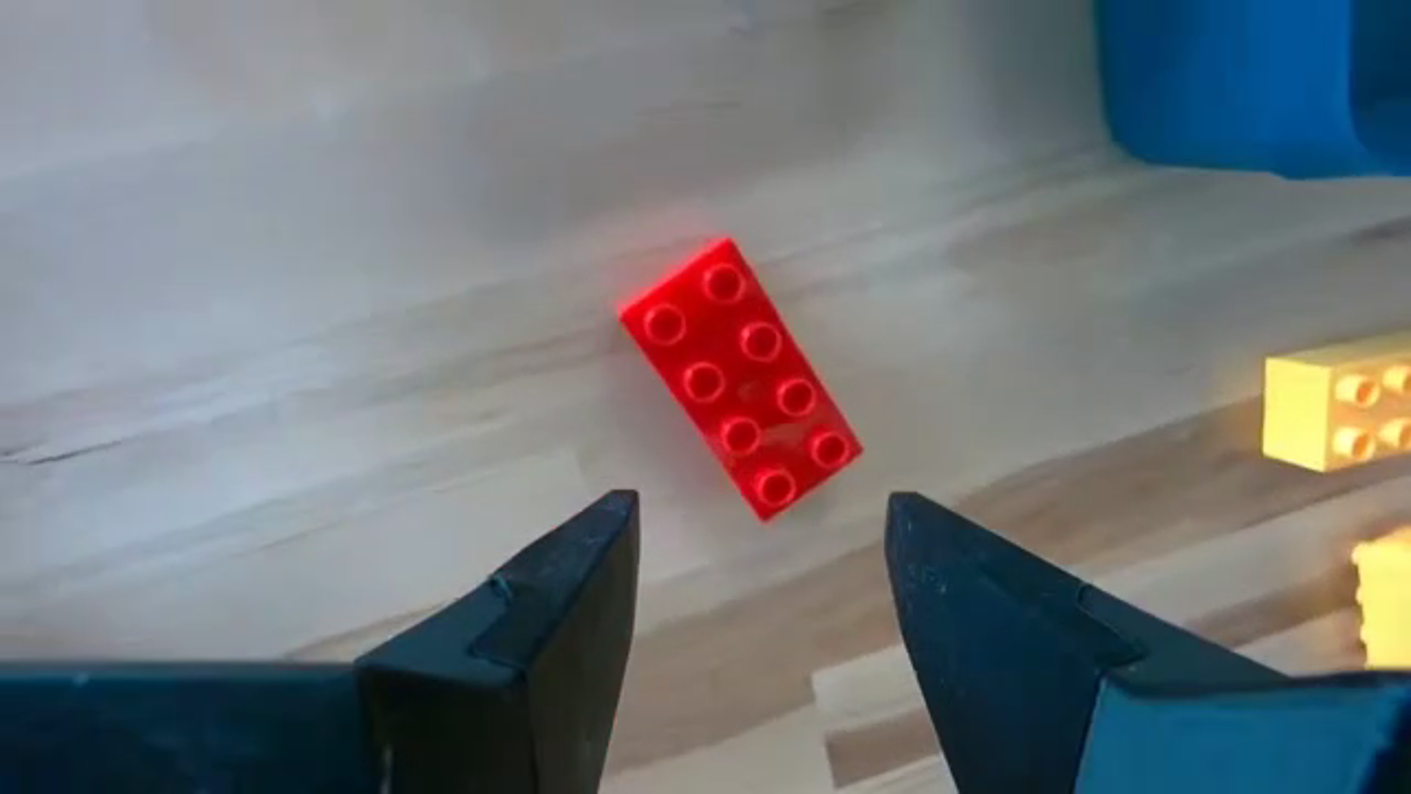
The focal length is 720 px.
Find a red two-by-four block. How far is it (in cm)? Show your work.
Location: (739, 378)
Edges: (670, 272), (819, 485)
Size in pixels = sqrt((819 - 670)^2 + (485 - 272)^2) = 260 px
Physical size ≈ 6.4 cm
Depth = focal length * physical size / size in pixels = 720 * 6.4 / 260 = 17.7 cm
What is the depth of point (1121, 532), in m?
0.224
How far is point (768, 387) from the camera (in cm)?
17.2
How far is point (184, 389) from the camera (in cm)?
16.8
